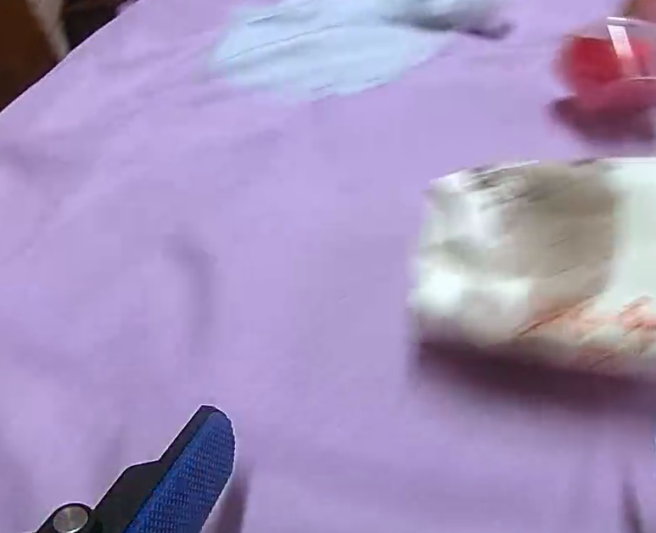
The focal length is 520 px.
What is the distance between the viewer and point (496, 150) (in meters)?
0.208

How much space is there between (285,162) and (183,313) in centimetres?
8.1

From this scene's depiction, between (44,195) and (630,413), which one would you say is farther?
(44,195)

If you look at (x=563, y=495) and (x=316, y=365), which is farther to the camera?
(x=316, y=365)

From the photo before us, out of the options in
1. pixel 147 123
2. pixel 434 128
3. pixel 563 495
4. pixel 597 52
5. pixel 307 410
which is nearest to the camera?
pixel 563 495

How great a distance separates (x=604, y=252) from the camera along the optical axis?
123 millimetres

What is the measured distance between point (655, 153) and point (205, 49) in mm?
257

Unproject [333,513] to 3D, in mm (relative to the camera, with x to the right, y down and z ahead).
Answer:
(-1, 63, 125)

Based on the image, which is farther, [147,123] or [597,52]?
[147,123]

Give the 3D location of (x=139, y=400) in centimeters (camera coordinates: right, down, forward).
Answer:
(-6.1, 4.1, 15.4)

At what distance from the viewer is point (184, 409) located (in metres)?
0.151

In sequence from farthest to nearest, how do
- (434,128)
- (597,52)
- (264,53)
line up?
(264,53), (434,128), (597,52)

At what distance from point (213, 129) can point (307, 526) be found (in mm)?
185

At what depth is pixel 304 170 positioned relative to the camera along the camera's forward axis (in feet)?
0.706

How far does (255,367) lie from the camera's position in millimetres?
159

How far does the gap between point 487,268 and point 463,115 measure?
0.116m

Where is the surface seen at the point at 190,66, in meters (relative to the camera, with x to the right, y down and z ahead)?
(-0.085, -0.115, 0.286)

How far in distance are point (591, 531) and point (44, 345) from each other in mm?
187

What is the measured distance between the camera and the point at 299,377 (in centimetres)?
15.5

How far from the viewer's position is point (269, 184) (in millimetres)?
212

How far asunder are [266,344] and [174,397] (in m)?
0.034

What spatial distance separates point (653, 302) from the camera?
0.109 m

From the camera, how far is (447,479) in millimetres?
127
